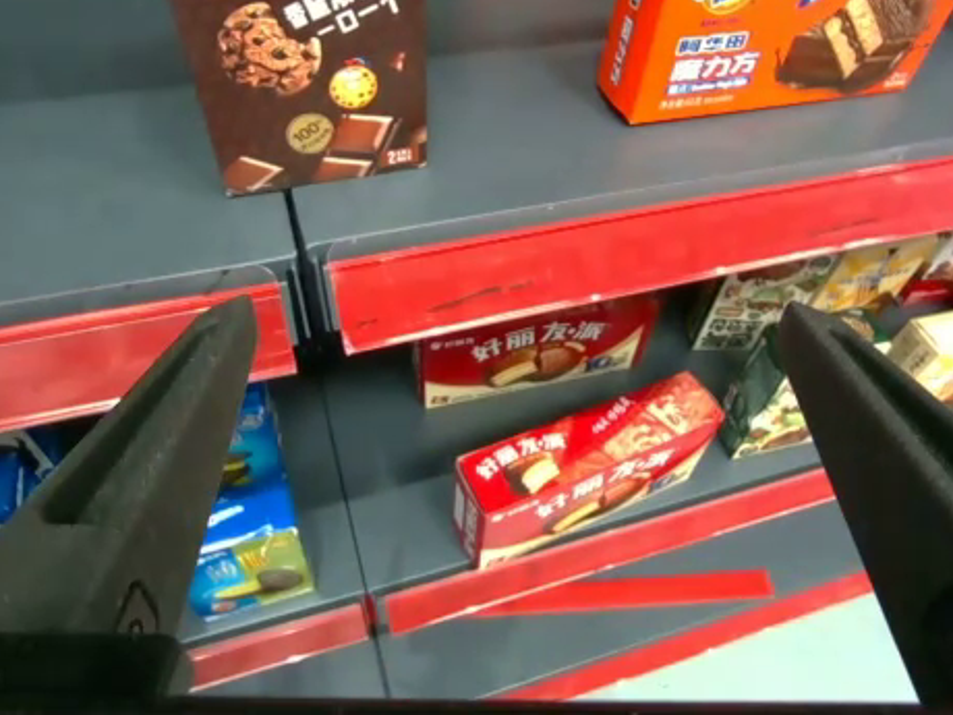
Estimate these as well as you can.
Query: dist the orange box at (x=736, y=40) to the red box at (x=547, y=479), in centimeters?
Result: approximately 35.0cm
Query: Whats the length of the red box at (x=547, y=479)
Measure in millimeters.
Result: approximately 255mm
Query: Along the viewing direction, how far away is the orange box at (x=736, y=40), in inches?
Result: approximately 11.9in
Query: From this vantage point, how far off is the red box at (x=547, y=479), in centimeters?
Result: approximately 54.4cm
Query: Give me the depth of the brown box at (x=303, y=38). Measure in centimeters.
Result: approximately 23.2cm
